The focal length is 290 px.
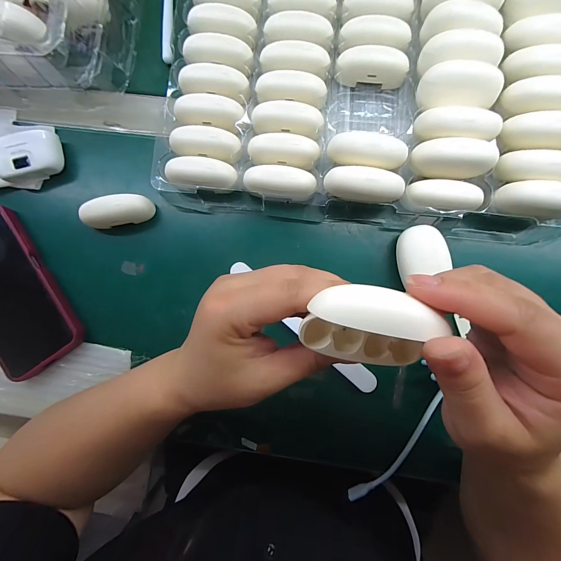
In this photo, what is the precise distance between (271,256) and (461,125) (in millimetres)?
199

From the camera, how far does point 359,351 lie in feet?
0.48

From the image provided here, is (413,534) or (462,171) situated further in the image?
(413,534)

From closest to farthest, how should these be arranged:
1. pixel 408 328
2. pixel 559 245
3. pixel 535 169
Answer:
pixel 408 328 < pixel 535 169 < pixel 559 245

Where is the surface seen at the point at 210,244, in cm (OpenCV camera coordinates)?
(-7.1, -3.7, 29.4)

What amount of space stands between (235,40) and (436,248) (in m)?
0.27

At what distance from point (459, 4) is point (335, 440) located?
0.43 m

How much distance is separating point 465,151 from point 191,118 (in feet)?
0.81

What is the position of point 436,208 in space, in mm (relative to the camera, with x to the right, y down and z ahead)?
(139, -64, 259)

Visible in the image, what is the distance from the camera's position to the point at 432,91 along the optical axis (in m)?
0.26

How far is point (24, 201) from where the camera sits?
0.998 feet

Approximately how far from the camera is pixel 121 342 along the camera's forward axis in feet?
0.95

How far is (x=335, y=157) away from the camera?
0.26m

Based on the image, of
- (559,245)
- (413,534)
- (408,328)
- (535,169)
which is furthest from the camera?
(413,534)

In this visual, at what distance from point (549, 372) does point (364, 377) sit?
168mm

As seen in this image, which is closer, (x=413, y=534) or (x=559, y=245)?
(x=559, y=245)

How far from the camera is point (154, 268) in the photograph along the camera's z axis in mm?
295

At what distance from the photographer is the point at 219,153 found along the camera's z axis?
0.894 feet

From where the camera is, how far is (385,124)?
0.938 feet

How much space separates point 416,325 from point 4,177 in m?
0.38

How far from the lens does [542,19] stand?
9.77 inches

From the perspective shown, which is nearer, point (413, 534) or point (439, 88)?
point (439, 88)

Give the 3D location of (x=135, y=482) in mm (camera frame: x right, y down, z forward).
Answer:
(-391, 548, 785)
